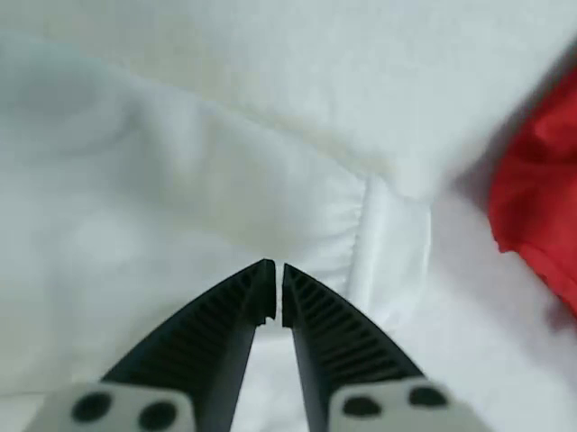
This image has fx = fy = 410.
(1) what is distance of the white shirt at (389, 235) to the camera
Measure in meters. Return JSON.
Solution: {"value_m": 0.167}
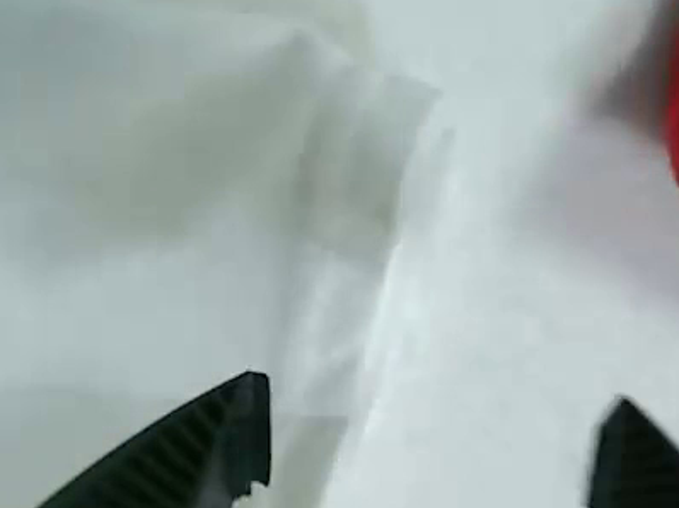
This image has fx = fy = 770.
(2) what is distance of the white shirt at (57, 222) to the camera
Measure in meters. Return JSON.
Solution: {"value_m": 0.176}
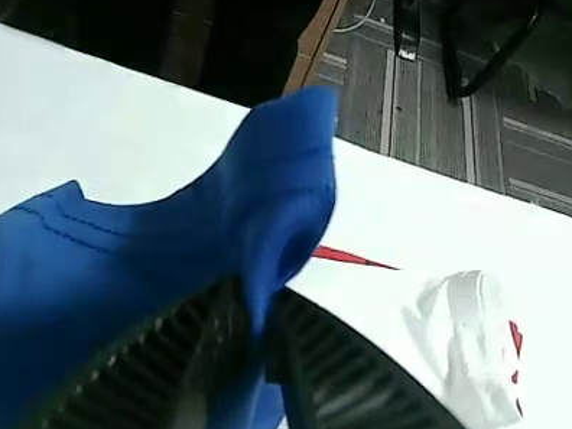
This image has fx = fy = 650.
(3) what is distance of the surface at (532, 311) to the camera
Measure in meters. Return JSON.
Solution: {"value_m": 0.494}
